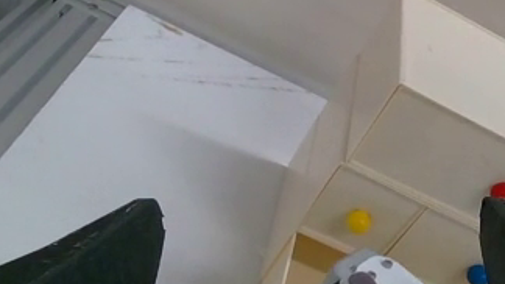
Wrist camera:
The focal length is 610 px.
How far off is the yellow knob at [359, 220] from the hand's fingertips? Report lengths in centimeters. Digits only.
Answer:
32.2
